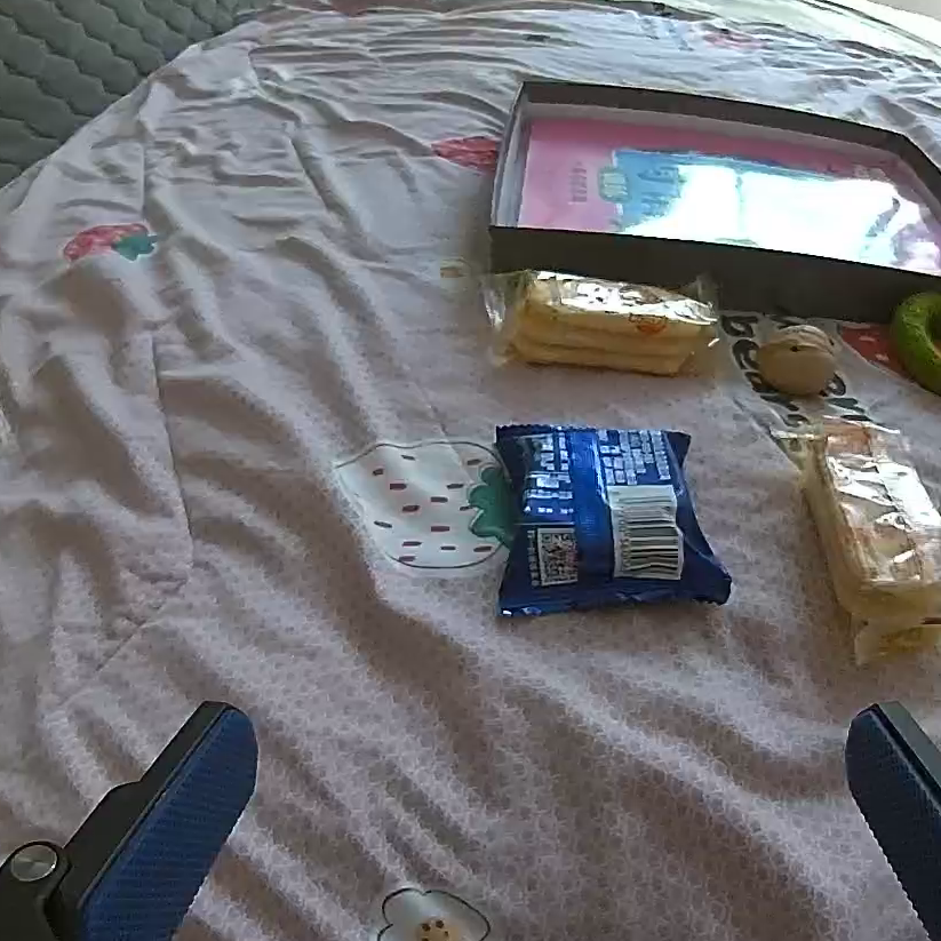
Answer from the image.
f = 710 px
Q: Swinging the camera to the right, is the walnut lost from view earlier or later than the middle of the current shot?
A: Later.
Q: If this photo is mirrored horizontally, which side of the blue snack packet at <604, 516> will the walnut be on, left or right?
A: Left.
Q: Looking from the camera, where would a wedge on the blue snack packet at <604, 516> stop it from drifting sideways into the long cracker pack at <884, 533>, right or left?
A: Right.
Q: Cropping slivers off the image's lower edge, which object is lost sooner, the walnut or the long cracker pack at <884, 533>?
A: The long cracker pack.
